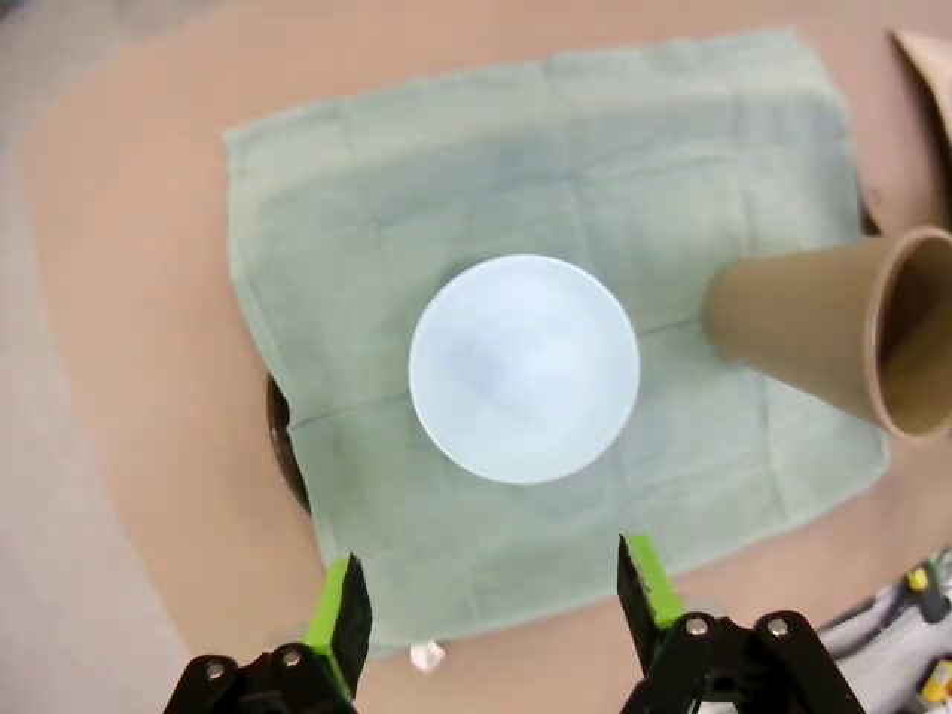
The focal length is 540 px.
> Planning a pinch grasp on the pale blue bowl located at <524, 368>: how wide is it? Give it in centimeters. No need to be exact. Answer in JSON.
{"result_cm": 12}
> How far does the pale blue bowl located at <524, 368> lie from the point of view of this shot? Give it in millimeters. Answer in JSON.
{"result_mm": 284}
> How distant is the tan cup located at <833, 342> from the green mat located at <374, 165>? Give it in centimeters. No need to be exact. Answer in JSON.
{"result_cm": 24}
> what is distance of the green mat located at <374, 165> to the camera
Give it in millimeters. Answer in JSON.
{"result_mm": 277}
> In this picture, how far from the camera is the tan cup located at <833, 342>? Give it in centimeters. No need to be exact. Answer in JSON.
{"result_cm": 18}
